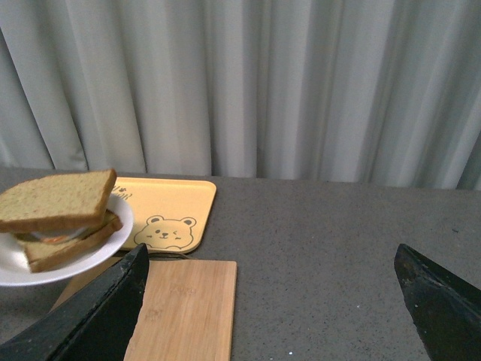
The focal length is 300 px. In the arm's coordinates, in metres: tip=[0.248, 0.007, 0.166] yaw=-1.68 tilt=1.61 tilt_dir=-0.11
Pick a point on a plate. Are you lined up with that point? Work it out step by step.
Plate: at (16, 274)
Where the gripper would land if lowered straight down: below the picture
Error right in the picture ≈ -0.284 m
Error up in the picture ≈ 0.184 m
Picture right, in the arm's axes = (cos(yaw), sin(yaw)) = (cos(-1.68), sin(-1.68)) = (-0.109, -0.994)
Picture up, in the arm's axes = (-sin(yaw), cos(yaw)) = (0.994, -0.109)
Move = error right × picture right + error up × picture up = -0.284 × (-0.109, -0.994) + 0.184 × (0.994, -0.109) = (0.214, 0.262) m
Goal = tip + move = (0.248, 0.007) + (0.214, 0.262) = (0.462, 0.269) m
Distance to move = √(0.214² + 0.262²) = 0.338 m
Lined up (within 0.02 m)? 0.338 ≥ 0.02, so no
